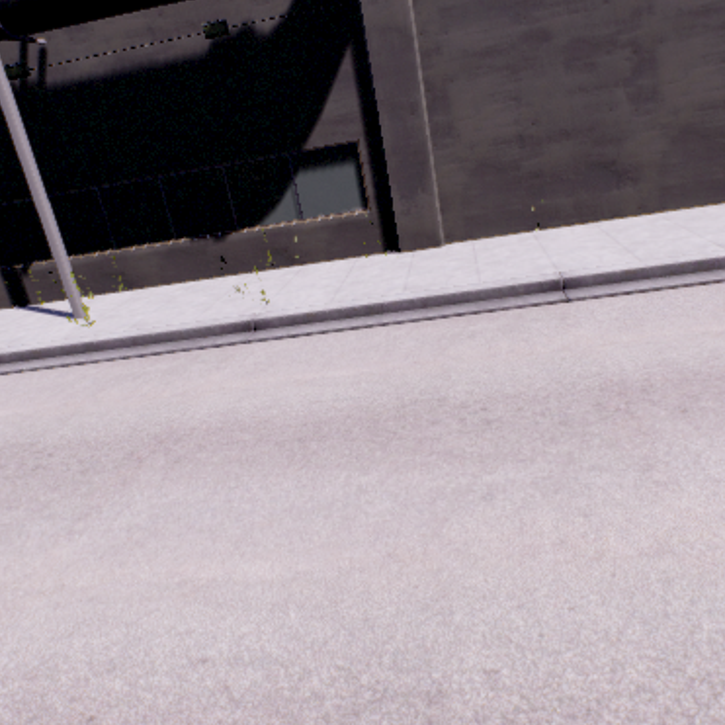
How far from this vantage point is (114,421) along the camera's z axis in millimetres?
8020

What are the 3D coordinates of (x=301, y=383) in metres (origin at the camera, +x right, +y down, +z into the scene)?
(-0.76, 0.27, 8.05)

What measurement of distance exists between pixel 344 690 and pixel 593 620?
1501mm

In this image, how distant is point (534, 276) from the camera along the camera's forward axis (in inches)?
384

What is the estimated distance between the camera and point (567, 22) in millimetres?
11557

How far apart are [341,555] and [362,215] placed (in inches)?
389

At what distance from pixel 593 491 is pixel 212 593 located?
2.96 metres

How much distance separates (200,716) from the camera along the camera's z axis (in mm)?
3611

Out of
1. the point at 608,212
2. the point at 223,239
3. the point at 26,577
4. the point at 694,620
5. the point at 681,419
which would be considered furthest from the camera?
the point at 223,239

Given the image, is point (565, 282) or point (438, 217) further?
point (438, 217)

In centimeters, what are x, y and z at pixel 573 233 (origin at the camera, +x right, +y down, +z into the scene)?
(421, -257, 1224)

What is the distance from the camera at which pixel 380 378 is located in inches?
306

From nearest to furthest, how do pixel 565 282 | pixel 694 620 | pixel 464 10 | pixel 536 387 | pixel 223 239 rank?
pixel 694 620
pixel 536 387
pixel 565 282
pixel 464 10
pixel 223 239

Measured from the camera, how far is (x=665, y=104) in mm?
11853

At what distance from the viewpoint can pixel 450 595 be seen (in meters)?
4.11

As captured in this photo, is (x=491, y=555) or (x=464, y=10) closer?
(x=491, y=555)

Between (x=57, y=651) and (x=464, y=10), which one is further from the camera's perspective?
(x=464, y=10)

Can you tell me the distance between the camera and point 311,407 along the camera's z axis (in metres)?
7.31

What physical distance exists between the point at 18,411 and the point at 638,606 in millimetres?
8423

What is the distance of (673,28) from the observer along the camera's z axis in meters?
11.4

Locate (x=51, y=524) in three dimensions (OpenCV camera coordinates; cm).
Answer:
(-286, 149, 590)

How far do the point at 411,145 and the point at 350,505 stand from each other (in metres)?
9.22

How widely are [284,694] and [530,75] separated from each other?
466 inches
